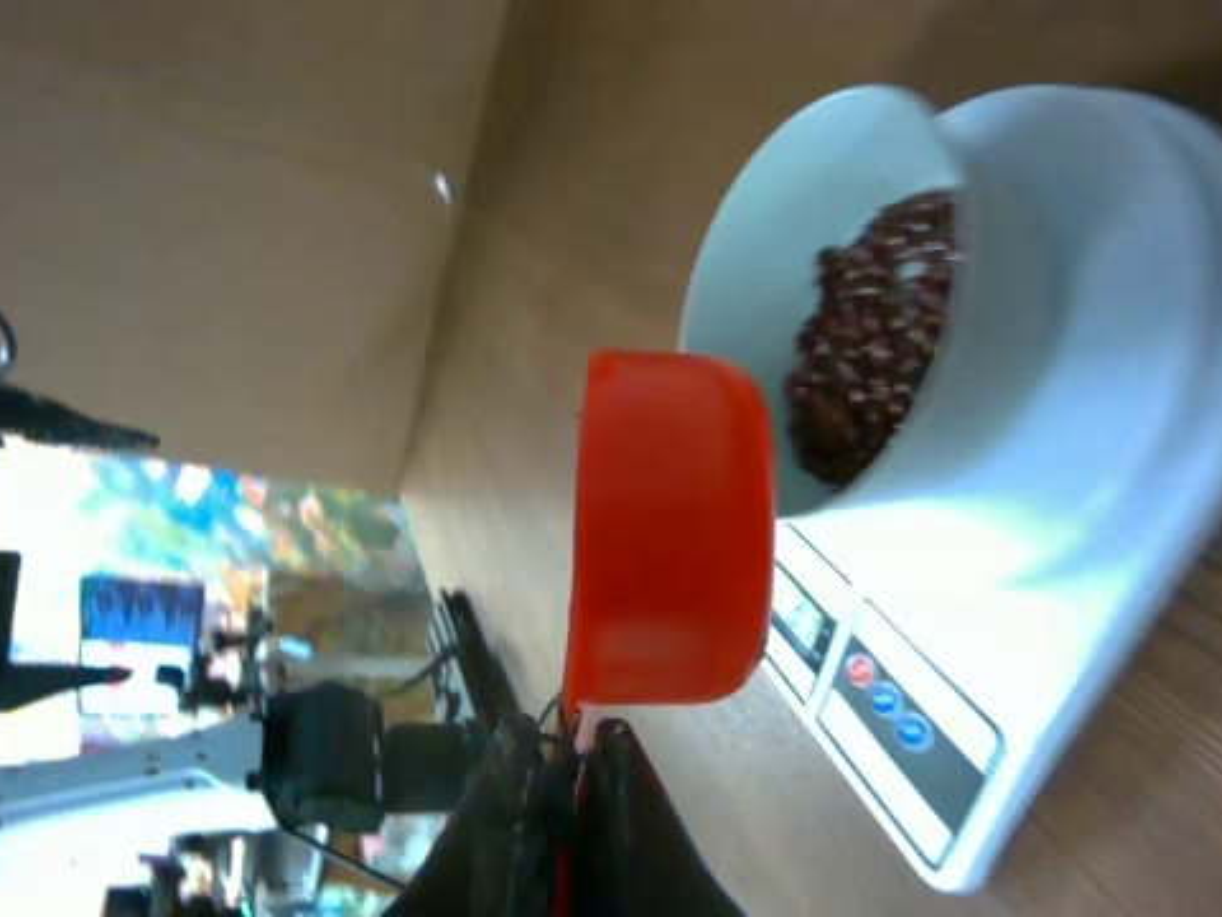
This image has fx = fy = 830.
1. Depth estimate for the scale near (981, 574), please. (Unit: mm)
232 millimetres
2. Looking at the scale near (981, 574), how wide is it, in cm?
16.4 centimetres
